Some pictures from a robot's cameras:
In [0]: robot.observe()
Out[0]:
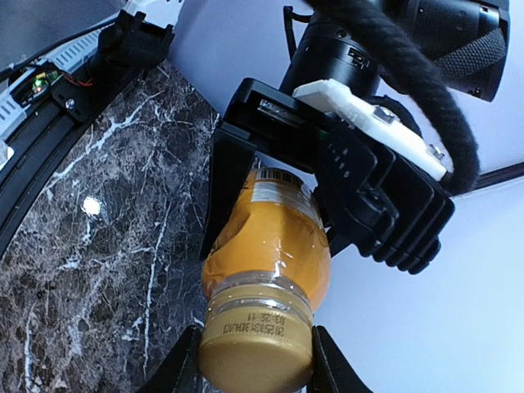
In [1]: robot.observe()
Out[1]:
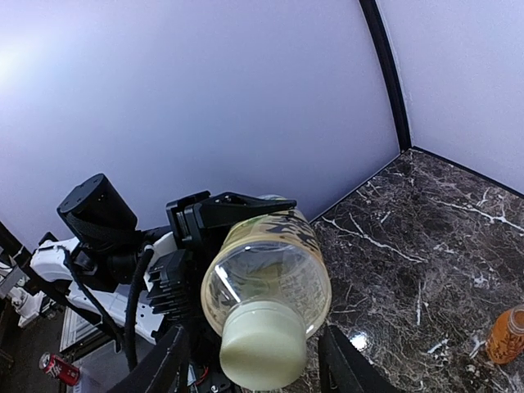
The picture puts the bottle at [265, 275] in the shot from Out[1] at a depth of 11.9 centimetres.
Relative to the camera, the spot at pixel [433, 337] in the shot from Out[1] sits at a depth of 35.3 centimetres.
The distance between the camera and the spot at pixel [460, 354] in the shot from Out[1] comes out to 30.6 centimetres.
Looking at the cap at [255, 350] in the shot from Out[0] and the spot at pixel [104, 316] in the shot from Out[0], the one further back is the spot at pixel [104, 316] in the shot from Out[0].
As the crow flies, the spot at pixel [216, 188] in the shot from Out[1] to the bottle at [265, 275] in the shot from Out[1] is 50.1 centimetres.
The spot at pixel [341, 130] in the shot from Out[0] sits 8.5 centimetres from the camera.
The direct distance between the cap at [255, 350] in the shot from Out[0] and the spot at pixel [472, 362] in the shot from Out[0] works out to 68.1 centimetres.
